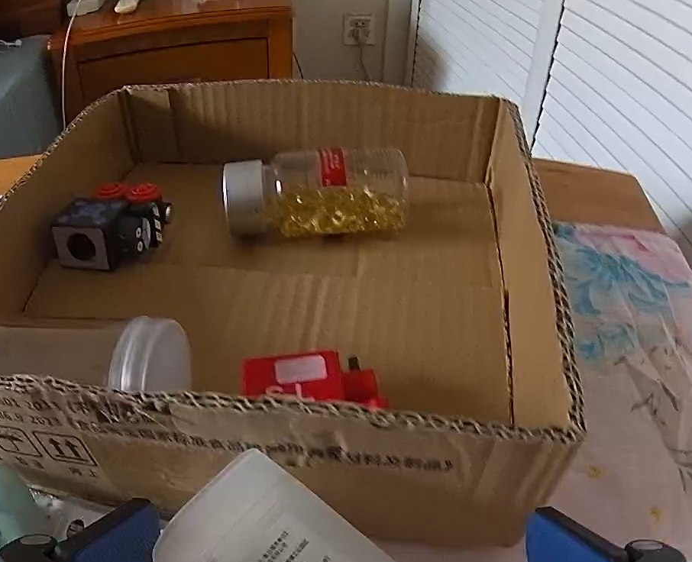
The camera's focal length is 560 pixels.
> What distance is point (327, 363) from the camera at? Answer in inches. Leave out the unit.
8.1
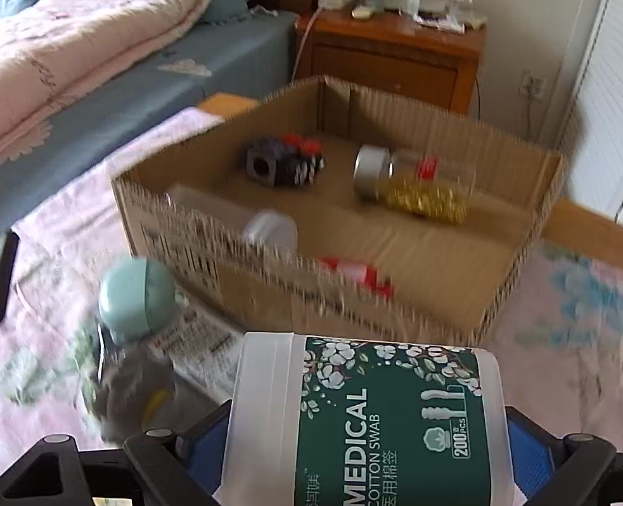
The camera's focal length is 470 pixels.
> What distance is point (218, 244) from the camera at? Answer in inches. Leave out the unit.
10.3
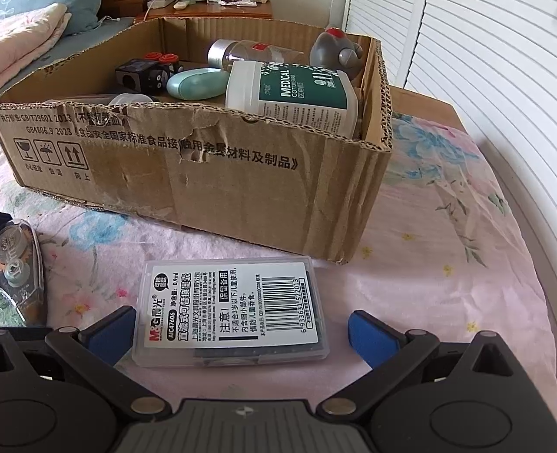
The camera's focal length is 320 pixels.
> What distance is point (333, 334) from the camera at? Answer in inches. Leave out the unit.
5.9
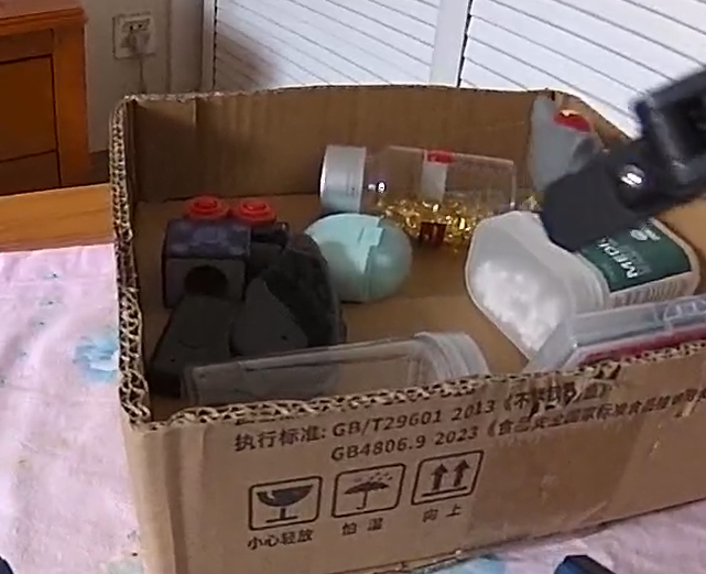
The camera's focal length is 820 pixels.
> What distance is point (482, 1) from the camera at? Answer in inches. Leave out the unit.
32.8
